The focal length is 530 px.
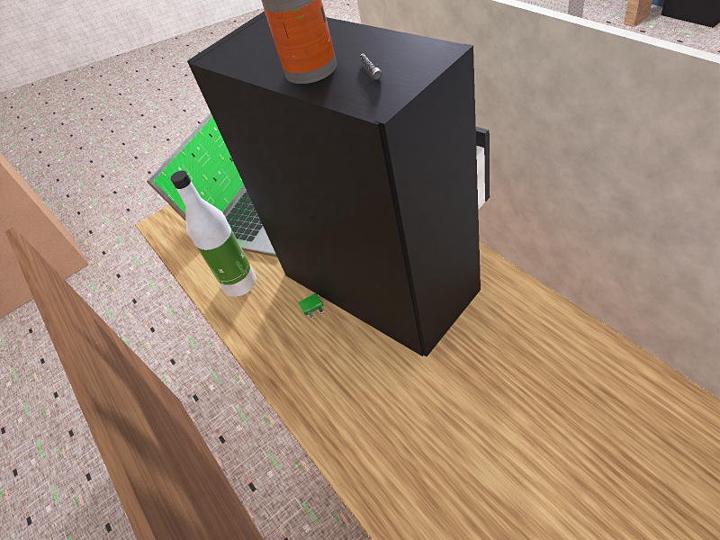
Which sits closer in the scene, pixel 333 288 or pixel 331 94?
pixel 331 94

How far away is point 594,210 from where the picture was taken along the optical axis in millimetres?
1175

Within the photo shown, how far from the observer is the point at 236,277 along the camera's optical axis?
3.572 ft

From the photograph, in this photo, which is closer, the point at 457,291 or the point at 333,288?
the point at 457,291

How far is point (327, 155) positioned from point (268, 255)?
0.531 m

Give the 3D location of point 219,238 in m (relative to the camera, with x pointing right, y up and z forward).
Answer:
(-0.269, 0.059, 1.009)

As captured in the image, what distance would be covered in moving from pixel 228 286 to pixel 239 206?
27.7 cm

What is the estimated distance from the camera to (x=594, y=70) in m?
0.968

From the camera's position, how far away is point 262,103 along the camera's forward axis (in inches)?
28.16

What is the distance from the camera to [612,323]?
136.0cm

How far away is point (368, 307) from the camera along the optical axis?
3.141 feet

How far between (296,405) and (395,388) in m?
0.178

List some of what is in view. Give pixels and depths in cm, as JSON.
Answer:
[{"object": "plug", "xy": [311, 305], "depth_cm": 105.6}, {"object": "bottle", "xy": [214, 239], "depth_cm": 100.4}, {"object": "bolt", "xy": [371, 67], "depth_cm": 64.7}]

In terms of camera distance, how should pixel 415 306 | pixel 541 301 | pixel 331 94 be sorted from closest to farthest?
pixel 331 94
pixel 415 306
pixel 541 301

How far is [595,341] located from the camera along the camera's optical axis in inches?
35.58

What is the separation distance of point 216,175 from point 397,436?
773 mm

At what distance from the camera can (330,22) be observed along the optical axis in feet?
2.540

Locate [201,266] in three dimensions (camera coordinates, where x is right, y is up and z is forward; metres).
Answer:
(-0.364, 0.007, 1.210)
